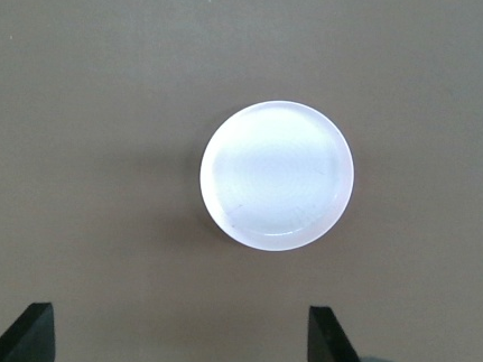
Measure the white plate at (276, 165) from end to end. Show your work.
True size ≈ 18.7 cm
Edges: (223, 229), (331, 121)
Size in pixels = sqrt((331 - 223)^2 + (229 - 121)^2) = 153 px
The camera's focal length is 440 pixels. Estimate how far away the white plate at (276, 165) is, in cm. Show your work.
Distance from the camera = focal length * true size / size in pixels = 440 * 18.7 / 153 = 53.8 cm
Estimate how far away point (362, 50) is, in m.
0.52
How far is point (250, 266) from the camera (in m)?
0.56
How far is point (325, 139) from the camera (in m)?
0.53
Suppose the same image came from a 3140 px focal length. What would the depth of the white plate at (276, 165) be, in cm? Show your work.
Distance from the camera = focal length * true size / size in pixels = 3140 * 18.7 / 153 = 383.8 cm
